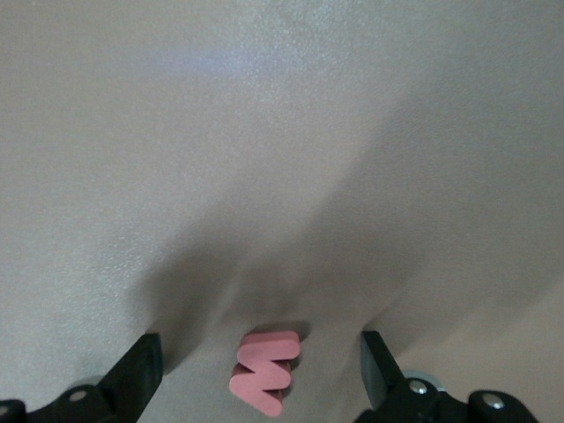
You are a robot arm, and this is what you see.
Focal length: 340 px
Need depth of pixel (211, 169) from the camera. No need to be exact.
roughly 133 millimeters
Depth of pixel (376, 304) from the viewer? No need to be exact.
roughly 142 millimeters
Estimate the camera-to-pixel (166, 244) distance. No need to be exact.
roughly 137 millimeters
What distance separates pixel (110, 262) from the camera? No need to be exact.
roughly 139 millimeters
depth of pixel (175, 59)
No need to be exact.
roughly 126 millimeters
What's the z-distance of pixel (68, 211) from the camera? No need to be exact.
roughly 135 millimeters
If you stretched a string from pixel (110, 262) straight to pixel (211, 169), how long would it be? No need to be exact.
roughly 57 millimeters
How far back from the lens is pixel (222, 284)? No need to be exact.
roughly 140 millimeters
